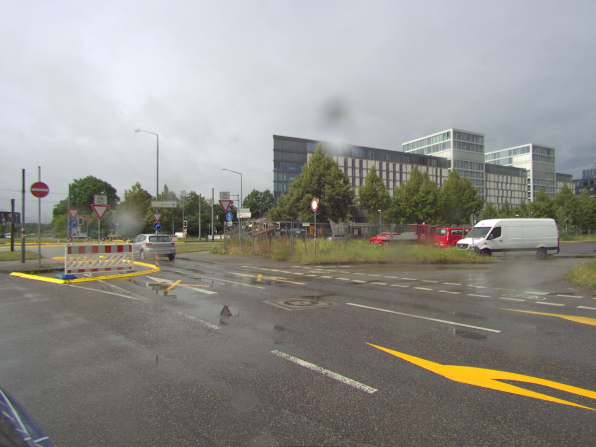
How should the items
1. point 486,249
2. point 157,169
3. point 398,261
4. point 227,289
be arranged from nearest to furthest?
1. point 398,261
2. point 486,249
3. point 227,289
4. point 157,169

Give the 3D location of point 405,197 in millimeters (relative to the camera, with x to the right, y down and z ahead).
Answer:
(18397, -4263, 63430)

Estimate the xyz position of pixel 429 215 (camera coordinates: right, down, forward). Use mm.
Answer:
(22030, -1273, 61665)

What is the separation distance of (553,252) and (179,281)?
23.4m

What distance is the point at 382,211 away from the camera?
59250 mm

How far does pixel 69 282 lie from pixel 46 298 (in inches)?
112

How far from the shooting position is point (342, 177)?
2191 inches

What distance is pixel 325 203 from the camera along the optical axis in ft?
170

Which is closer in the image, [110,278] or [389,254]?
[110,278]

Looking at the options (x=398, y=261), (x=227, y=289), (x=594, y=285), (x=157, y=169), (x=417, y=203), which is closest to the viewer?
(x=594, y=285)

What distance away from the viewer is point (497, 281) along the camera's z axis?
2220 centimetres

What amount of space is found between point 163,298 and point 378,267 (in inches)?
797

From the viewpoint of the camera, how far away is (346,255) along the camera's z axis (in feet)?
60.2

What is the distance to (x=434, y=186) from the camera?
209ft

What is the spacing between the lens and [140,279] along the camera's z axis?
12.8 m

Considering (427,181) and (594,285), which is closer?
(594,285)

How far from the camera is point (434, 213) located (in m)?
61.1

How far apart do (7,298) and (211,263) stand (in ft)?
34.4

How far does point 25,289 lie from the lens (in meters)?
10.1

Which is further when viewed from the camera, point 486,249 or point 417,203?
point 417,203

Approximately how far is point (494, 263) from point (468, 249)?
2535 mm

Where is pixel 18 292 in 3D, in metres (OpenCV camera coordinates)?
(-6.98, 1.68, 9.44)

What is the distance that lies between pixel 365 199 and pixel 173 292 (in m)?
36.1
